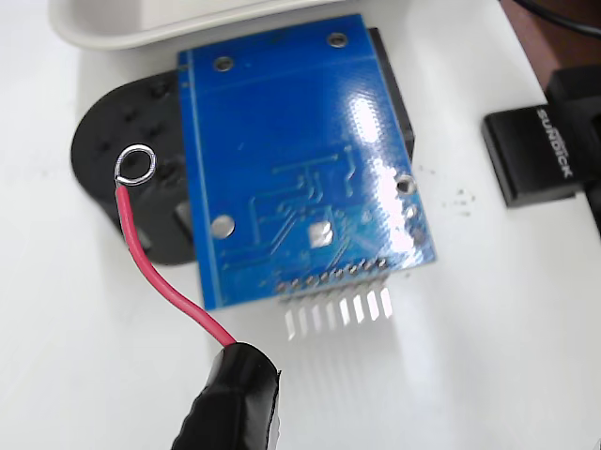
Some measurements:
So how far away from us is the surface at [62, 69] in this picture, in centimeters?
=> Roughly 38.1 cm from the viewpoint.
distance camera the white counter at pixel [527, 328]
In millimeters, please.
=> 297 mm from the camera.
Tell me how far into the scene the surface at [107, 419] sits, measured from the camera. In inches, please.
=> Around 11.5 in.
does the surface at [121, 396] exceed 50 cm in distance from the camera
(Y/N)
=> N
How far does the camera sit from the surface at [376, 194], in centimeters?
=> Around 24.6 cm.
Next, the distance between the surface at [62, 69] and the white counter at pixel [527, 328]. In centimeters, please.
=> Roughly 32.1 cm.
